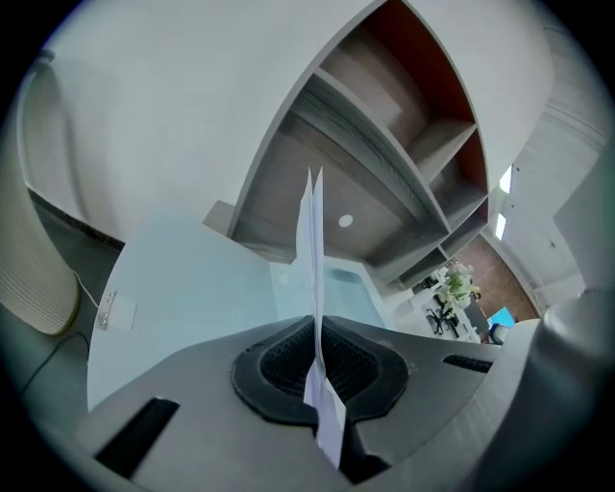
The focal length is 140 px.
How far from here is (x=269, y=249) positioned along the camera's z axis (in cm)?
34.8

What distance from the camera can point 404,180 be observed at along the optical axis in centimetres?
36.7

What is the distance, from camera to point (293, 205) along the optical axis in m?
0.401

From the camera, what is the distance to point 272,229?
1.348 ft

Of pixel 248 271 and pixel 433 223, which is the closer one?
pixel 248 271

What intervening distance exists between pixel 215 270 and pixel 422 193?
0.490m

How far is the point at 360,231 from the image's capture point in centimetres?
51.7

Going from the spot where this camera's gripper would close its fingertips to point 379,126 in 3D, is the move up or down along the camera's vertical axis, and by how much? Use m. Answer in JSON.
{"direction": "up", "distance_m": 0.242}

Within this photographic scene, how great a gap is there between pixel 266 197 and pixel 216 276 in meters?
0.252

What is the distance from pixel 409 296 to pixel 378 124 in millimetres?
804

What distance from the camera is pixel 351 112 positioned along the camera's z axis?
19.6 cm

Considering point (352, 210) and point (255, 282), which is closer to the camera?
point (255, 282)

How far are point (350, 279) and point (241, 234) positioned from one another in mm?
318

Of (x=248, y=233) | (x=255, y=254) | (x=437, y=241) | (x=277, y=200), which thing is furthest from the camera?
(x=437, y=241)

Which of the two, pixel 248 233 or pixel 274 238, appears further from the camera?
pixel 274 238

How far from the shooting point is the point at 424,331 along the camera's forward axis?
0.530m

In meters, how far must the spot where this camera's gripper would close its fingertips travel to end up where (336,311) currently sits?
0.248

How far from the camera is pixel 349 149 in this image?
304 mm

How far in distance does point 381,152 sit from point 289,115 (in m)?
0.229

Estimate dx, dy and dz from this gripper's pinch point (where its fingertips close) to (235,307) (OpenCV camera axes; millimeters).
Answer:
(-118, 36, 82)

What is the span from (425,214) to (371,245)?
254 millimetres

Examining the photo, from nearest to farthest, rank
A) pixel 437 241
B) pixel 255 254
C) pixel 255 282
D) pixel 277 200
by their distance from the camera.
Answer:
pixel 255 282
pixel 255 254
pixel 277 200
pixel 437 241

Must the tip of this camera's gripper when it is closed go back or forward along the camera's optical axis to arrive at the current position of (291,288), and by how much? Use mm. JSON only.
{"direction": "forward", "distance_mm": 193}

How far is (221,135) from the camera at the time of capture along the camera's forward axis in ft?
0.798

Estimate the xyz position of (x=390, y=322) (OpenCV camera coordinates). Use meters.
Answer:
(0.215, 0.205, 0.335)

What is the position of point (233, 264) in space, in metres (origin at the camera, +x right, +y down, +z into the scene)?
(-0.129, 0.031, 0.229)

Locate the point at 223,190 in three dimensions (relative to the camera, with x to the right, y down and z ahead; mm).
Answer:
(-232, -148, 341)
